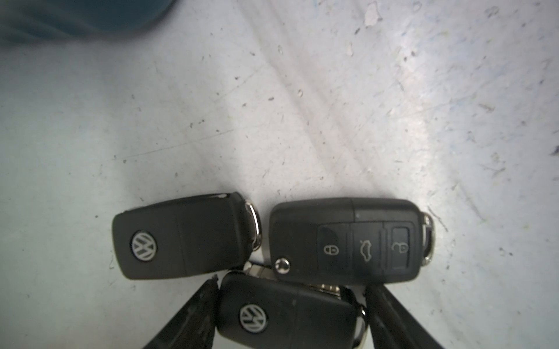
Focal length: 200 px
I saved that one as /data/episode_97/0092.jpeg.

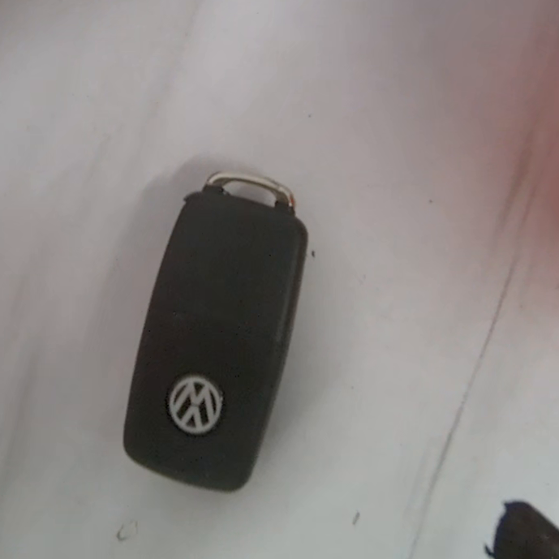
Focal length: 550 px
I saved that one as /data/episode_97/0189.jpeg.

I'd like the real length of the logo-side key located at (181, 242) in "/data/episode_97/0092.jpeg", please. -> Measured along its longest side, the logo-side key located at (181, 242) in "/data/episode_97/0092.jpeg" is about 0.063 m.
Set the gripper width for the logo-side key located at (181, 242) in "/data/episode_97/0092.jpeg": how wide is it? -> A grasp on the logo-side key located at (181, 242) in "/data/episode_97/0092.jpeg" requires a jaw opening of about 0.032 m.
